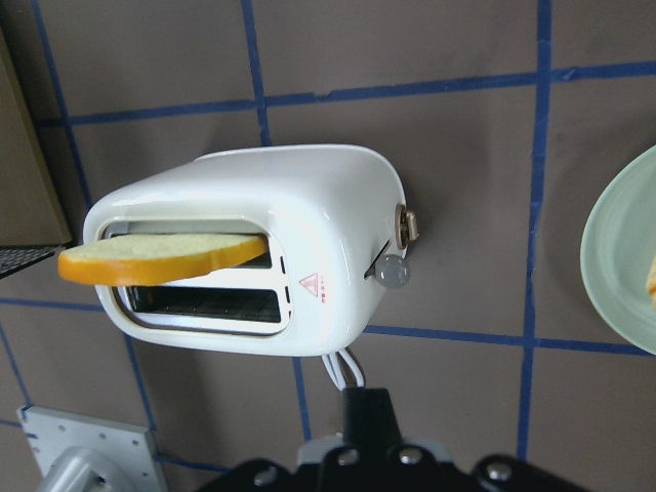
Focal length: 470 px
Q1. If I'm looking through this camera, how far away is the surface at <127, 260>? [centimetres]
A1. 26 centimetres.

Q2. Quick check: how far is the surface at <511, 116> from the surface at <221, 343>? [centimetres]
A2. 29 centimetres.

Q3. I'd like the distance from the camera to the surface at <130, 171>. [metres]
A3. 0.53 metres.

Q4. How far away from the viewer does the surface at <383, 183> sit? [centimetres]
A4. 39 centimetres.

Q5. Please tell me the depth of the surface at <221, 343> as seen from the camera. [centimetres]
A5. 35 centimetres.

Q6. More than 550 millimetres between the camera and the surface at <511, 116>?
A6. No.

